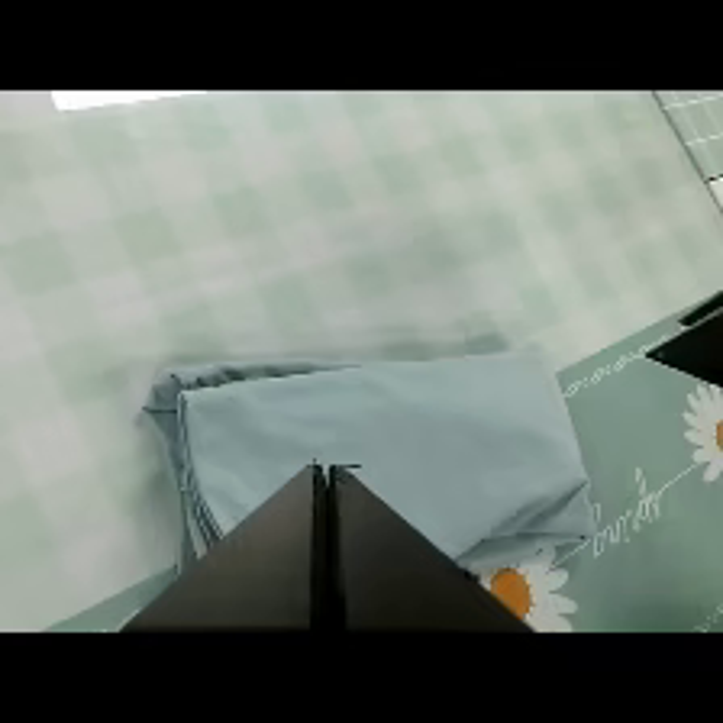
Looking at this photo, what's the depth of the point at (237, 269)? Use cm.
The point at (237, 269) sits about 56.1 cm away.
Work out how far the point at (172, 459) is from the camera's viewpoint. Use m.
Somewhere near 0.499 m.
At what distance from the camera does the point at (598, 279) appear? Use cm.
It's 72.8 cm away.
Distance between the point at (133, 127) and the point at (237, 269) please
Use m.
About 0.126 m apart.
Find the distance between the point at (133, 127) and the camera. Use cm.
I'd say 55.8 cm.
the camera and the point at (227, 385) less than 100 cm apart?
yes
